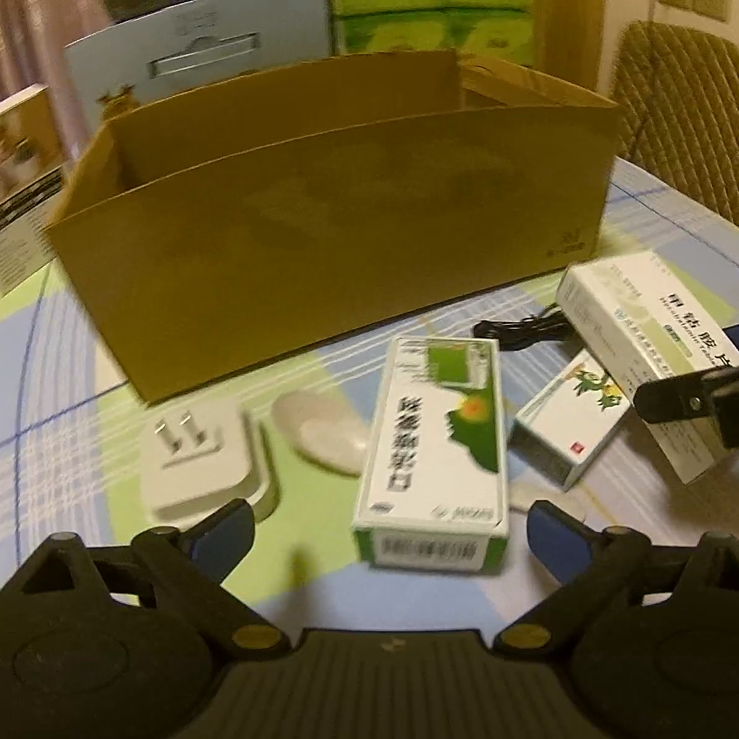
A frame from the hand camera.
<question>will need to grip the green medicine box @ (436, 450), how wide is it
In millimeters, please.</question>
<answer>~55mm</answer>
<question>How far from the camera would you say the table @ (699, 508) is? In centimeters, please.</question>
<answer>~19.0cm</answer>
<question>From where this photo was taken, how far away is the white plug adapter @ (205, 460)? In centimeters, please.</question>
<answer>~19.2cm</answer>
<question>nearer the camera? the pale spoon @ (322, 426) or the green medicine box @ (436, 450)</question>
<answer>The green medicine box</answer>
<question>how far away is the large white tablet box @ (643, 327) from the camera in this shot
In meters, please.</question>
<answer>~0.198m</answer>
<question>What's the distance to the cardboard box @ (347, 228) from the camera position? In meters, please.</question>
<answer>~0.221m</answer>
